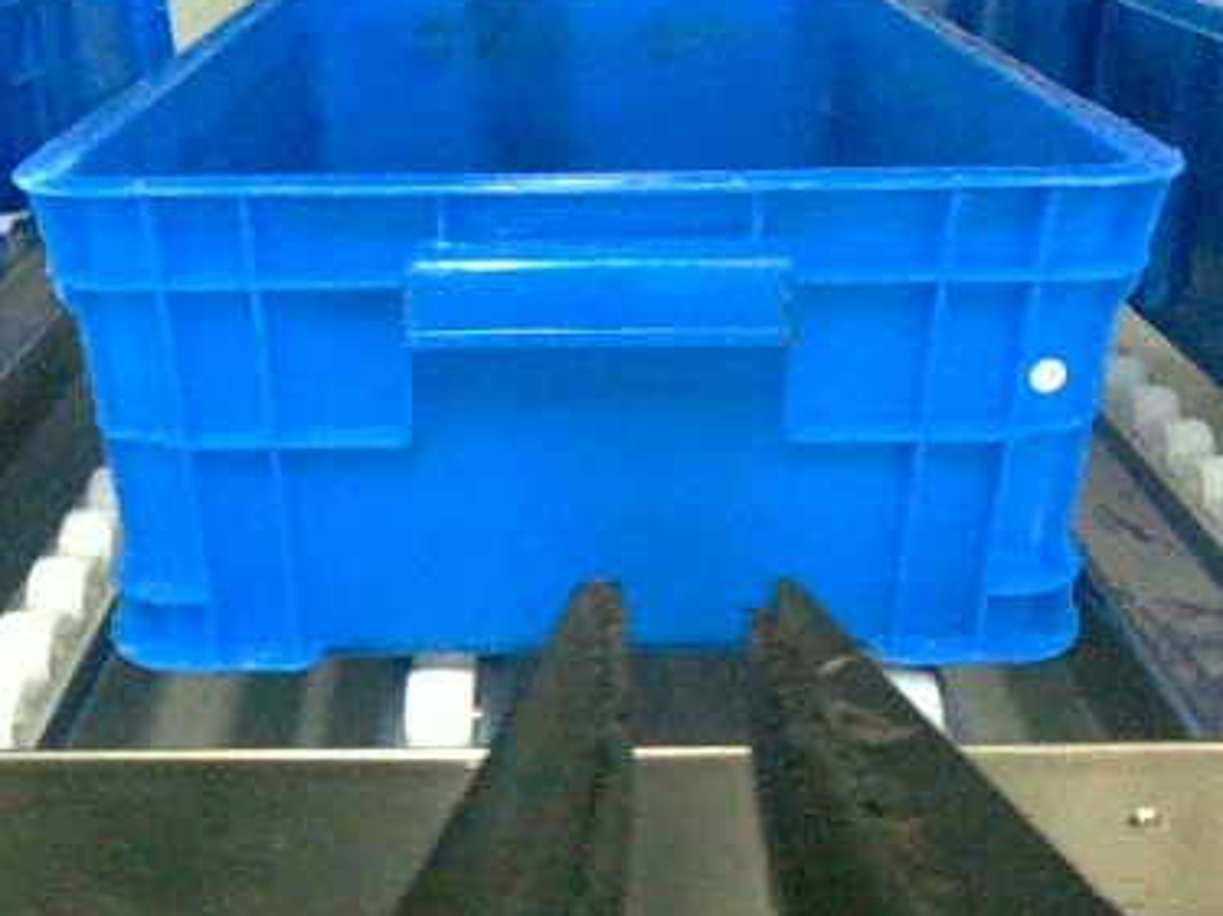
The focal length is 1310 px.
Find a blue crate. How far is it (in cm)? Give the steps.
Pixel: (600, 302)
Endpoints: (78, 318), (1117, 309)
Size in pixels = √((1117 - 78)² + (318 - 309)²) = 1039 px
True size ≈ 28.9 cm
Distance from the camera = focal length × true size / size in pixels = 1310 × 28.9 / 1039 = 36.4 cm
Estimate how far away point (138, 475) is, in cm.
38.5
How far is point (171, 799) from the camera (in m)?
0.359
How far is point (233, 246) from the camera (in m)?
0.347
